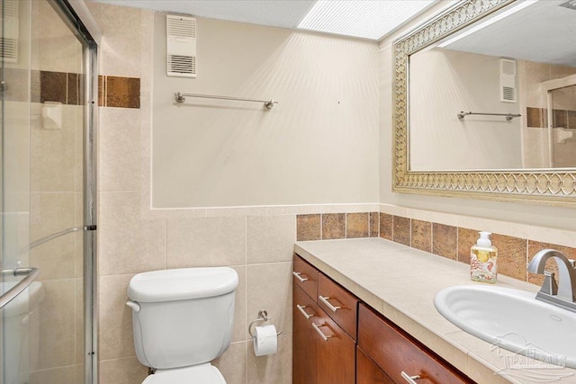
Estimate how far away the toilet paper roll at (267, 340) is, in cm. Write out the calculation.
Edge pixels: (265, 324), (265, 355)
Real span: about 15.4 cm
Span in pixels = 355 - 324 = 31 px
Focal length: about 330 px
Depth = focal length * real span / span in pixels = 330 * 15.4 / 31 = 163.9 cm
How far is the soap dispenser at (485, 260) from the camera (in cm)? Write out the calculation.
Edge pixels: (484, 231), (482, 282)
Real span: about 17.9 cm
Span in pixels = sqrt((484 - 482)^2 + (282 - 231)^2) = 51 px
Depth = focal length * real span / span in pixels = 330 * 17.9 / 51 = 115.8 cm
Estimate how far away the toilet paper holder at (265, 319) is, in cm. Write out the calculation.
Edge pixels: (248, 331), (282, 332)
Real span: about 18.4 cm
Span in pixels = sqrt((282 - 248)^2 + (332 - 331)^2) = 34 px
Depth = focal length * real span / span in pixels = 330 * 18.4 / 34 = 178.6 cm
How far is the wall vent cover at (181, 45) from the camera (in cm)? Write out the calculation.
Edge pixels: (181, 15), (181, 77)
Real span: about 30.7 cm
Span in pixels = 77 - 15 = 62 px
Depth = focal length * real span / span in pixels = 330 * 30.7 / 62 = 163.4 cm
